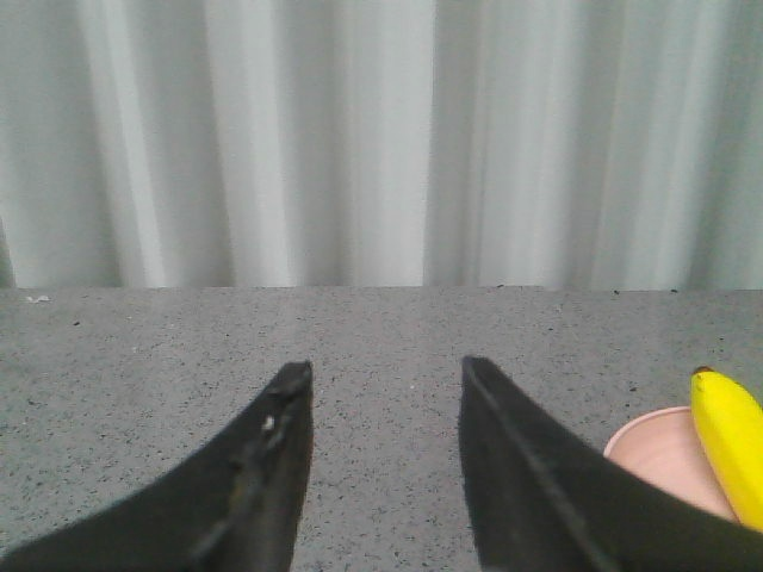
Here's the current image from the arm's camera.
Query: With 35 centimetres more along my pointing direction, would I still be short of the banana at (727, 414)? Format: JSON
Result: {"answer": false}
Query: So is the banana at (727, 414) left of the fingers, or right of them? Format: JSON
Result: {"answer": "right"}
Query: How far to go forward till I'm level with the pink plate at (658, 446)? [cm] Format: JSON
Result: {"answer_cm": 22.8}
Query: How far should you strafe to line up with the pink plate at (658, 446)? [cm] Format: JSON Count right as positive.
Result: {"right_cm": 18.8}
